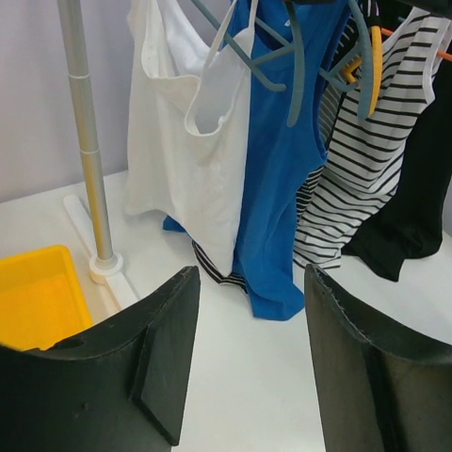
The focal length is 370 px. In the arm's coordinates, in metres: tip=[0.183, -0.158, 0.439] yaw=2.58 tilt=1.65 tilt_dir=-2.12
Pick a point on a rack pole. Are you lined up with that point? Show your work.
Rack pole: pixel (71, 16)
Spot straight below the gripper: below the image
Error right in the image ≈ -0.171 m
Error up in the image ≈ 0.288 m
Image right, in the arm's axes = (cos(yaw), sin(yaw)) = (cos(2.58), sin(2.58)) = (-0.846, 0.533)
Image up, in the arm's axes = (-sin(yaw), cos(yaw)) = (-0.533, -0.846)
Move = error right × image right + error up × image up = -0.171 × (-0.846, 0.533) + 0.288 × (-0.533, -0.846) = (-0.009, -0.335) m
Goal = tip + move = (0.183, -0.158) + (-0.009, -0.335) = (0.174, -0.493) m
Distance to move = √((-0.009)² + (-0.335)²) = 0.335 m
Lined up (within 0.02 m)? 0.335 ≥ 0.02, so no
